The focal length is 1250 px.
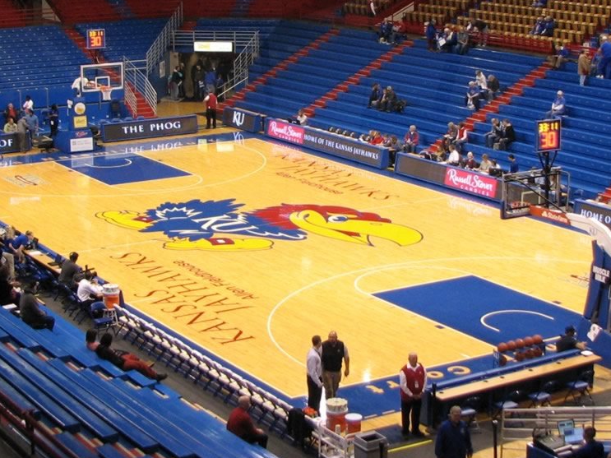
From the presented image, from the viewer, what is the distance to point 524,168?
32.0 meters

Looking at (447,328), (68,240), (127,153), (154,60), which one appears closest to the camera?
(447,328)

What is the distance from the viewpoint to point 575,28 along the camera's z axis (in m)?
36.9

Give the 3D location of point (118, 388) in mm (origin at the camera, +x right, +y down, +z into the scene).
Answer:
(-2466, 2089, 16606)

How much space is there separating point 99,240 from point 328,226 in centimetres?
525

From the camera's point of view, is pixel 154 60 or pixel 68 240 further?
pixel 154 60

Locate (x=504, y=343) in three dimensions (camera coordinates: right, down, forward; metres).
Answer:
(3.25, 1.86, 20.51)

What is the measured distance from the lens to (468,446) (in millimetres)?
14789

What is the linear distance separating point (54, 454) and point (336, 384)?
5.75 metres

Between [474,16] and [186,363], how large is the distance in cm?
2408

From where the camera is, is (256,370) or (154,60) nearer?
(256,370)

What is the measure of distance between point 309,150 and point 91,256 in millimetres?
12770

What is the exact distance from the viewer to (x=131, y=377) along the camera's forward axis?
57.9 feet

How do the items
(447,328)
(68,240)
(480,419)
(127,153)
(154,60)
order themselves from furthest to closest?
(154,60) → (127,153) → (68,240) → (447,328) → (480,419)

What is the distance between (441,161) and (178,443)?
20.1m

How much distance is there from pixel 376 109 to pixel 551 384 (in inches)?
798

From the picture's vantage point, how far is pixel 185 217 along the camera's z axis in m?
29.7

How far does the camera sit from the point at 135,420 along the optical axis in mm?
15058

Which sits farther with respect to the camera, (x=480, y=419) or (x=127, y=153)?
(x=127, y=153)

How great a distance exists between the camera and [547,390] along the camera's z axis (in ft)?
61.1

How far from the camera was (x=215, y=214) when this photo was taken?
2998 centimetres

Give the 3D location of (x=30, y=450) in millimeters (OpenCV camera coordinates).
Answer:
(-2892, 2314, 13312)

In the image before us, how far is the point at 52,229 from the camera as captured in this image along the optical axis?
2846cm
